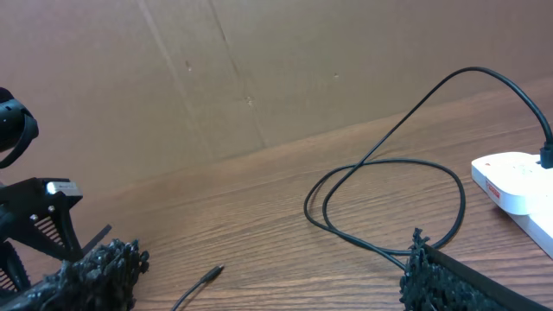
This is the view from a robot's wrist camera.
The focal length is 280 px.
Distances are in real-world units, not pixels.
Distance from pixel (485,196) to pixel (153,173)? 70.1cm
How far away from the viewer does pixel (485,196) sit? 32.0cm
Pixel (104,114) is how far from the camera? 68.1cm
